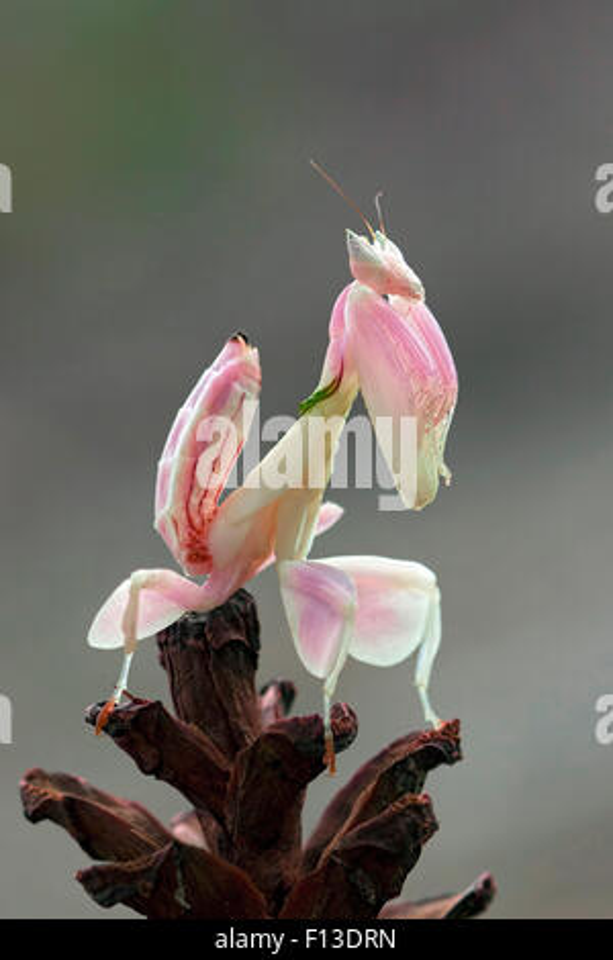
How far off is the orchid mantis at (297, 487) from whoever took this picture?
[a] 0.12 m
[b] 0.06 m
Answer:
[a] 0.12 m
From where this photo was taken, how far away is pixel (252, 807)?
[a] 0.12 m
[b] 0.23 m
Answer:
[a] 0.12 m
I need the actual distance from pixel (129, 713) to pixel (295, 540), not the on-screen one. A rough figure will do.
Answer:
0.02 m
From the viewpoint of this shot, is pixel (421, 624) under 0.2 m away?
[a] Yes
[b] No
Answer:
[a] Yes
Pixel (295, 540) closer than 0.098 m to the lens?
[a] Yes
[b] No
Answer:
[b] No
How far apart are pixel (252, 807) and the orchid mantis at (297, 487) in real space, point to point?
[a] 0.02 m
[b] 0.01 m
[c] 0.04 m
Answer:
[a] 0.02 m
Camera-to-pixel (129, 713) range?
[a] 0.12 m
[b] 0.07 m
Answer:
[a] 0.12 m
